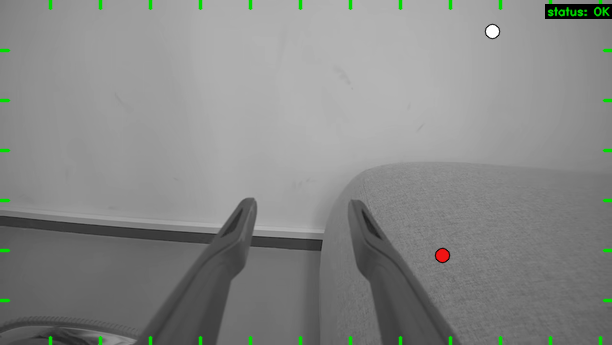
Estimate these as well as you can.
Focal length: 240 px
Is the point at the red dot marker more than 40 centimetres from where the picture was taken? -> no
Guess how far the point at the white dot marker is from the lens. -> about 35.6 centimetres
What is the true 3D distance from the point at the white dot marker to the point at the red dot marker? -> about 39.8 centimetres
